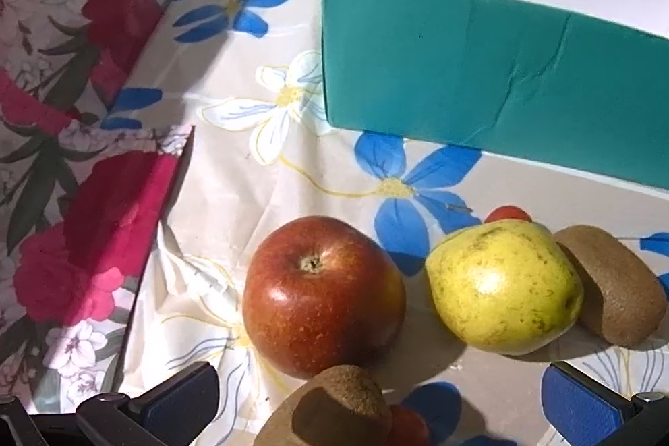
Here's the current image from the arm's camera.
To bring the teal box @ x=495, y=21 to the horizontal middle of the image, push it to the left.
The direction the pear must move sideways to be horizontally centred in the image is left.
Considering only the image's vertical axis, the way the pear lies from the teal box @ x=495, y=21 is down.
